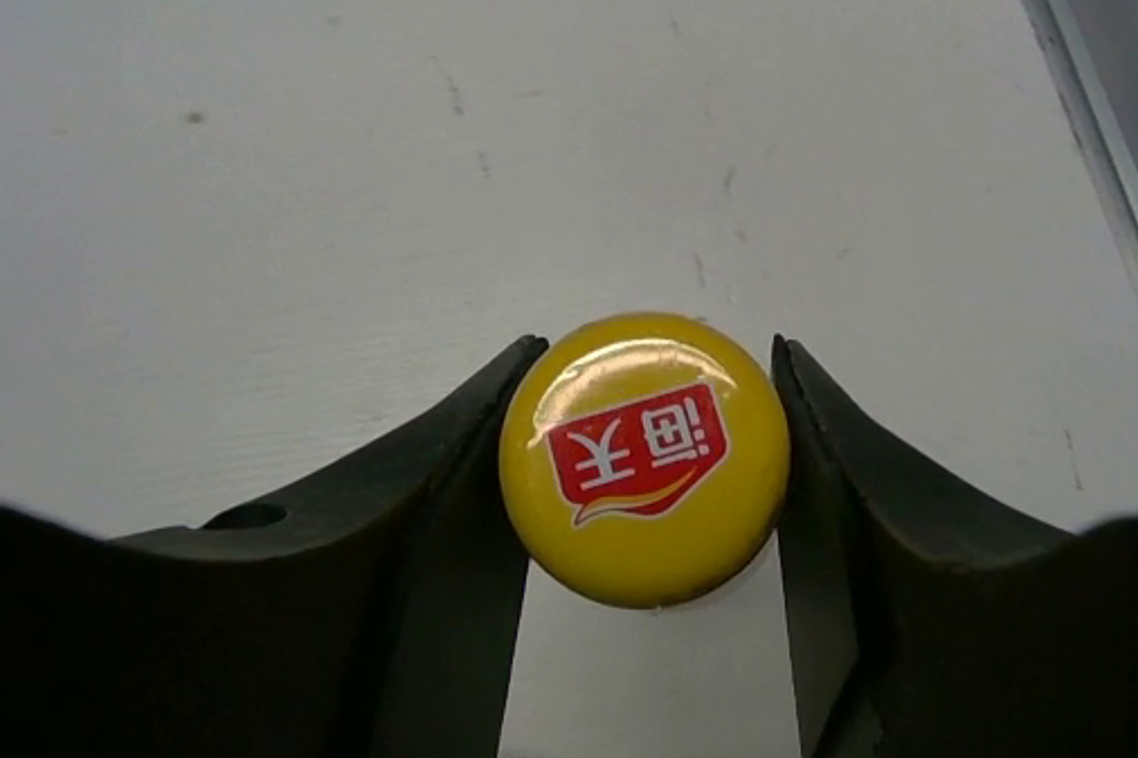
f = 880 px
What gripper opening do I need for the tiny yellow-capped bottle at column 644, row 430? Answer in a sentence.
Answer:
A gripper closing on the tiny yellow-capped bottle at column 644, row 430 needs an opening of about 3.5 cm.
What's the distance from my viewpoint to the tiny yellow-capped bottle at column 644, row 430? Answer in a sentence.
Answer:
The photo places the tiny yellow-capped bottle at column 644, row 430 at a depth of 10.4 cm.
